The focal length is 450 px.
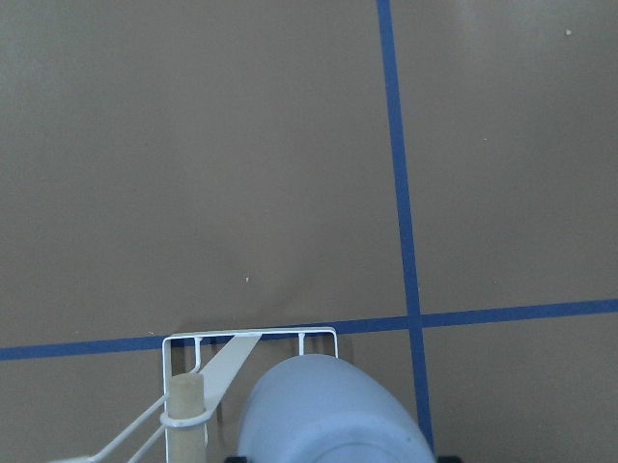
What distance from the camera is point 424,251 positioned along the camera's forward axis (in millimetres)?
351

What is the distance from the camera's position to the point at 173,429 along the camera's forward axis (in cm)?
16.7

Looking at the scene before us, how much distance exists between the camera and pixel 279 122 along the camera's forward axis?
0.36 meters

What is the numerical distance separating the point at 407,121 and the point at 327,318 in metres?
0.17

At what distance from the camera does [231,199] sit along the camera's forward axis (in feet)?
1.18

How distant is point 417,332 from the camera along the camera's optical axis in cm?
34.9

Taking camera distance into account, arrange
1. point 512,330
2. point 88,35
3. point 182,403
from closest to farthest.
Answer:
point 182,403 → point 512,330 → point 88,35

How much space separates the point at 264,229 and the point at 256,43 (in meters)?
0.15

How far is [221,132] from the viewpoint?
1.185 feet

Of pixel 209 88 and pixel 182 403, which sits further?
pixel 209 88

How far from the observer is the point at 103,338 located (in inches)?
14.25

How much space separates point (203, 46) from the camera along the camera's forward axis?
0.36 metres

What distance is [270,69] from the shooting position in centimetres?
36.1

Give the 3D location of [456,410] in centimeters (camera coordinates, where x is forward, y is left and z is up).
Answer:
(34.6, -11.4, -13.7)

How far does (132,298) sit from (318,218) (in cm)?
16.3

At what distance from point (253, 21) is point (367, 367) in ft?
0.96

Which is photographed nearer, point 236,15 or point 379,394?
point 379,394

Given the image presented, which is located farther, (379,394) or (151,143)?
(151,143)

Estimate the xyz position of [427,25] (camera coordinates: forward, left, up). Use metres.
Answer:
(0.356, -0.094, 0.166)

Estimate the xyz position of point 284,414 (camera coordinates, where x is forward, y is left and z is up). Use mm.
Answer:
(170, 9, -69)

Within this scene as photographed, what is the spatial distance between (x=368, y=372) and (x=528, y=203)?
18.2 centimetres

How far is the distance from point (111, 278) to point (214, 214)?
0.324 feet

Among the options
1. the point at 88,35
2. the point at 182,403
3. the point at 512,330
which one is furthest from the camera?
the point at 88,35
